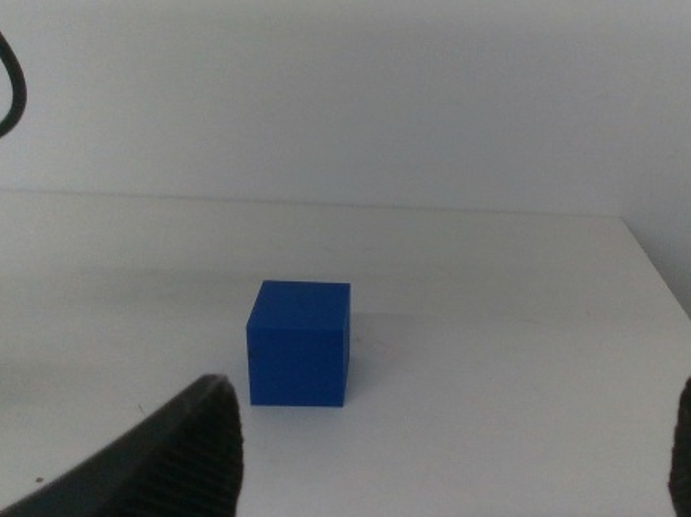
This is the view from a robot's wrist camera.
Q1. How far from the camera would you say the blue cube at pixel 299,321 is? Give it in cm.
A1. It's about 37.7 cm away.

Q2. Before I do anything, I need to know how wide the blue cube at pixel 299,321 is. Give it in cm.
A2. About 5.2 cm.

